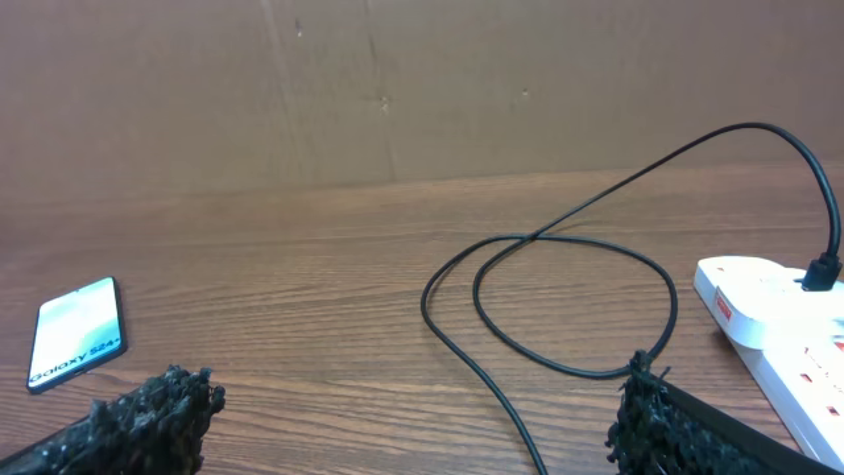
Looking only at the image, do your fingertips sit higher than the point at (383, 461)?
Yes.
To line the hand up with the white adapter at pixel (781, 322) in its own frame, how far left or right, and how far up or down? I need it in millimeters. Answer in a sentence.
The alignment correction needed for the white adapter at pixel (781, 322) in the gripper's own frame is 220 millimeters right and 84 millimeters down.
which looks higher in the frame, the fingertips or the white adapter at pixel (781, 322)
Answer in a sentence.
The white adapter at pixel (781, 322) is higher in the frame.
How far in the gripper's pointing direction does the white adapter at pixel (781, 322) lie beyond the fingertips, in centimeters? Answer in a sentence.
Along the gripper's pointing direction, the white adapter at pixel (781, 322) lies ahead of the fingertips by 14.3 centimeters.
